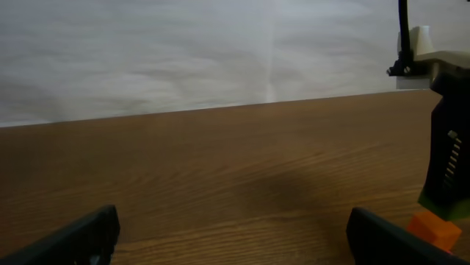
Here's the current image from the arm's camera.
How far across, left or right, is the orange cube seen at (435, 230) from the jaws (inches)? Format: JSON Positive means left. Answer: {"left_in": -7.2}
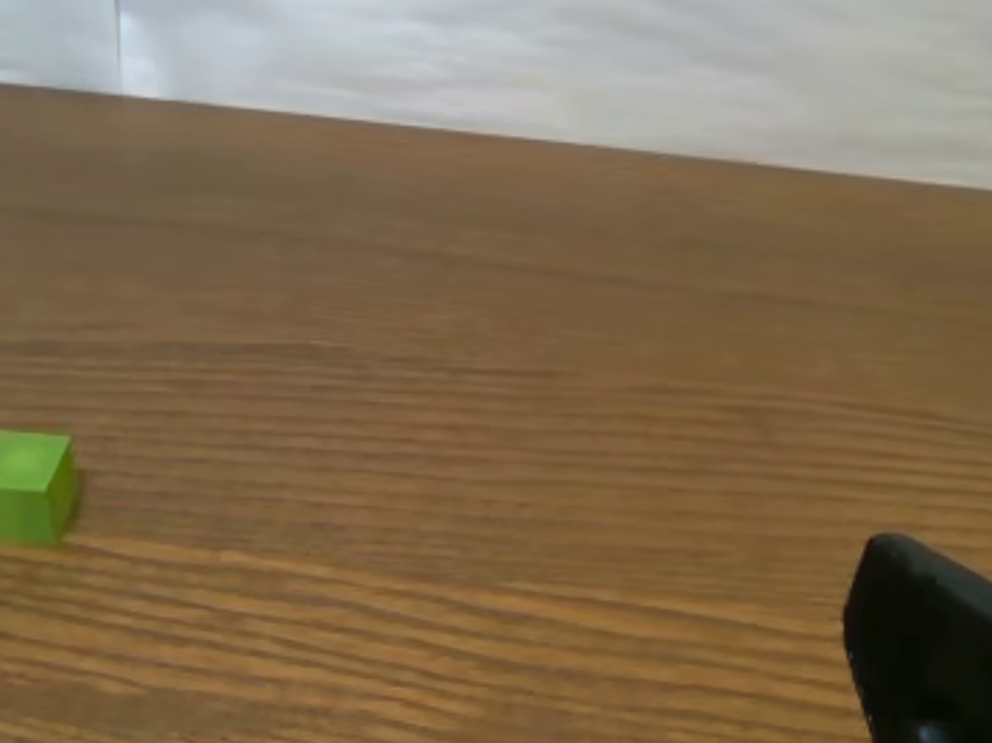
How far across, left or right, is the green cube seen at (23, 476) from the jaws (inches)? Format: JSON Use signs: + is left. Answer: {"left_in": 5.0}
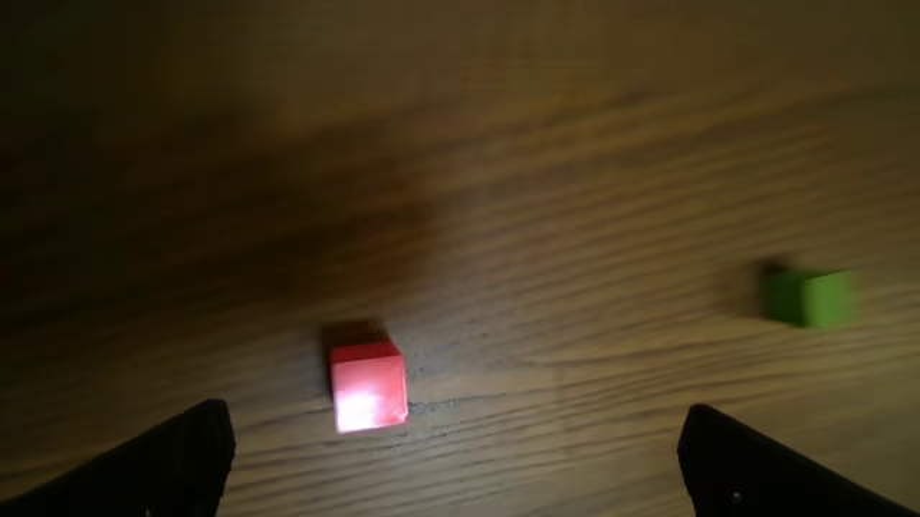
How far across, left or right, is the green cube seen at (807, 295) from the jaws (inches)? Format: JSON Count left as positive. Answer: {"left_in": -6.6}
